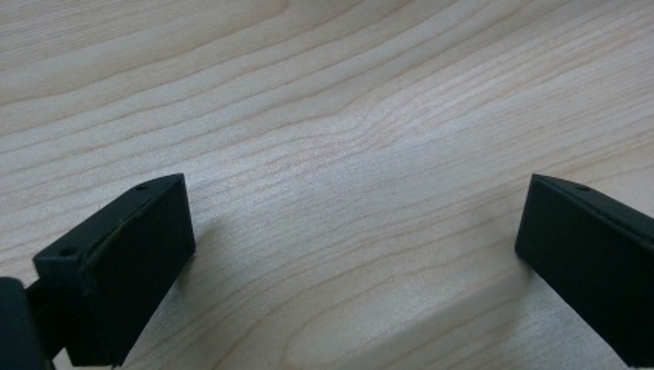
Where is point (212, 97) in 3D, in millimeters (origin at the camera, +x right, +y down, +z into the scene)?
(-31, -23, 89)

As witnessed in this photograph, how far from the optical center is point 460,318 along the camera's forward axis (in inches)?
2.68

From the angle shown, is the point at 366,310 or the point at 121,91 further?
the point at 121,91

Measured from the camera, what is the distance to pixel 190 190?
7.8cm

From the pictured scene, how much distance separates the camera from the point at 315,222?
76mm

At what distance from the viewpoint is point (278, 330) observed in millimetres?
66

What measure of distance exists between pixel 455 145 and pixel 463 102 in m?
0.014

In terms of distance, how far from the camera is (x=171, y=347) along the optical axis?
6.5 cm

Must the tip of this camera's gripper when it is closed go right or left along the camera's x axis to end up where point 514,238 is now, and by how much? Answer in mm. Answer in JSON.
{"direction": "right", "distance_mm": 33}

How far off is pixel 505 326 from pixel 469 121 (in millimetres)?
50

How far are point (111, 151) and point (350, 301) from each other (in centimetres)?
6.8

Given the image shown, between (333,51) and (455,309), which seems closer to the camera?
(455,309)

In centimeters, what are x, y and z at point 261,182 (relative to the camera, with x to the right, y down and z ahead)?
(-1.6, -0.1, 7.9)

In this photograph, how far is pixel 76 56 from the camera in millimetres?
95

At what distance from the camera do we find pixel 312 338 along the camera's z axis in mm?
66

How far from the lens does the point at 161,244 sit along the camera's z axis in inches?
2.35

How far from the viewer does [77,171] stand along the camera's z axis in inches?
3.14

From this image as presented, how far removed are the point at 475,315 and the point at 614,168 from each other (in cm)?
5.3

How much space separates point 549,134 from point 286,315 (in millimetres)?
79

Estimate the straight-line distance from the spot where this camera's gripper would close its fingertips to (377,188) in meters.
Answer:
0.035

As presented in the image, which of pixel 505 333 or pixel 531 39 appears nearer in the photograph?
pixel 505 333

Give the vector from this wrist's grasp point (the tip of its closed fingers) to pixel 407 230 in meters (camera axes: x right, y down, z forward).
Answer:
(0.009, 0.003, -0.038)

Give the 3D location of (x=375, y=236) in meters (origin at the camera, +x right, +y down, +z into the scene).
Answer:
(0.011, 0.011, 0.075)

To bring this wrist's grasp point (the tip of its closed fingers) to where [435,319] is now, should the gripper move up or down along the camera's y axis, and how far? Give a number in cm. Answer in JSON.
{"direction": "down", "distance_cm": 2.0}
